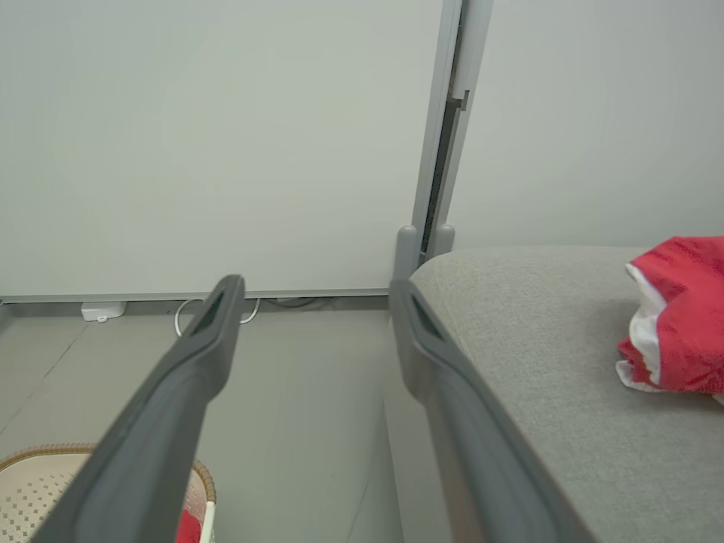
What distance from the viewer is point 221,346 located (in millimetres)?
80

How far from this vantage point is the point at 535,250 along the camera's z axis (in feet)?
1.630

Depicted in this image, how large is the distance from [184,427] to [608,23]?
2.650ft

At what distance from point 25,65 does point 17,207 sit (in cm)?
27.4

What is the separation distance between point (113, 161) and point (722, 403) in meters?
0.843

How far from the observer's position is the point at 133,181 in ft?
2.121

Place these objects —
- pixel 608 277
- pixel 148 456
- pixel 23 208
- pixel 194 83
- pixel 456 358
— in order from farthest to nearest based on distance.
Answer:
pixel 23 208, pixel 194 83, pixel 608 277, pixel 456 358, pixel 148 456

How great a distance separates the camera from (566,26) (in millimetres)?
603

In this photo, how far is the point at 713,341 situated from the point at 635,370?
0.057 metres

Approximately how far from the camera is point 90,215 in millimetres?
668

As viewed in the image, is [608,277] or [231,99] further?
[231,99]

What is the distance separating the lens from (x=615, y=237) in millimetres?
842

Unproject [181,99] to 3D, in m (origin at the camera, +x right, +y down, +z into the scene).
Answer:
(-0.305, -0.292, 0.586)

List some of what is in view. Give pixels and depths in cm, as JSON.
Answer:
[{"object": "white-trimmed red garment", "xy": [715, 317], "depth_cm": 25.0}]

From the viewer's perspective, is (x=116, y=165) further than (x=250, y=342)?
No

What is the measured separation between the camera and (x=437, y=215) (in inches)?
30.65

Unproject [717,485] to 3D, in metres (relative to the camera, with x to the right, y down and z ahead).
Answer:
(0.213, 0.128, 0.231)

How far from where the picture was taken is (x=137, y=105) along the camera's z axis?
579 millimetres
